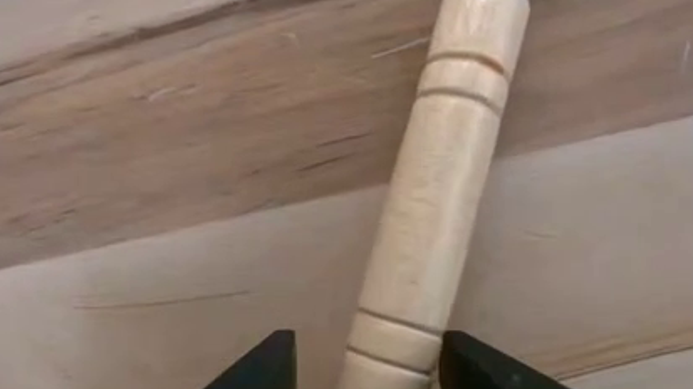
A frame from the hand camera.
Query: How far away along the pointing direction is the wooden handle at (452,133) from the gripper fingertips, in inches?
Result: 0.3 in.
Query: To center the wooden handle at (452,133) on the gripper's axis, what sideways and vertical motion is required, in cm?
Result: Right: 1.3 cm, up: 4.2 cm.
